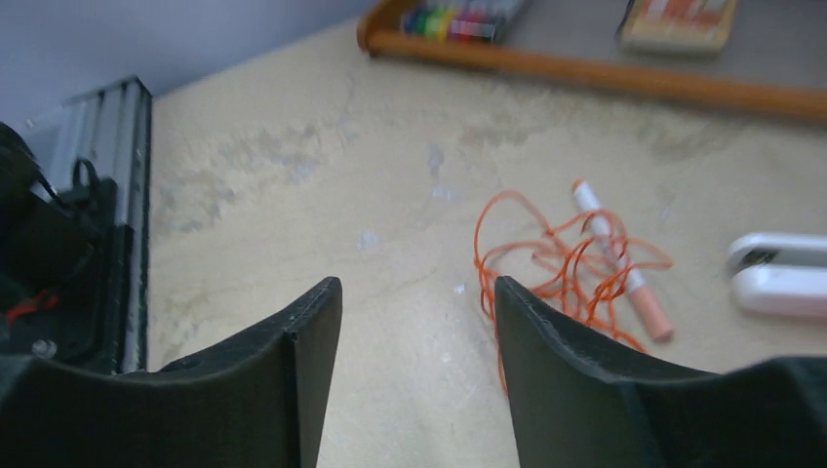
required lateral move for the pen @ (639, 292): Right.
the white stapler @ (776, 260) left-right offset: 20 cm to the right.
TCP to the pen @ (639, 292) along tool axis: 5 cm.
